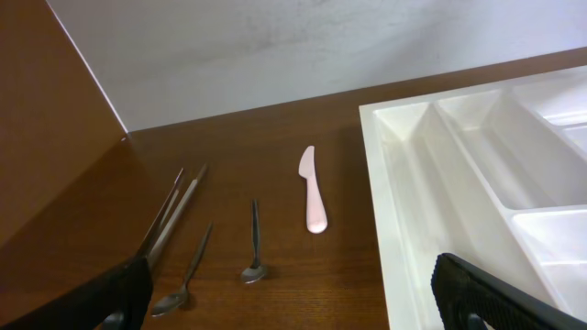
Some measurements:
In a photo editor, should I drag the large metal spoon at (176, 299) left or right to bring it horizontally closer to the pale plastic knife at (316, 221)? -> Right
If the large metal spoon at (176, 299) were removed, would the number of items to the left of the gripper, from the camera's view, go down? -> Yes
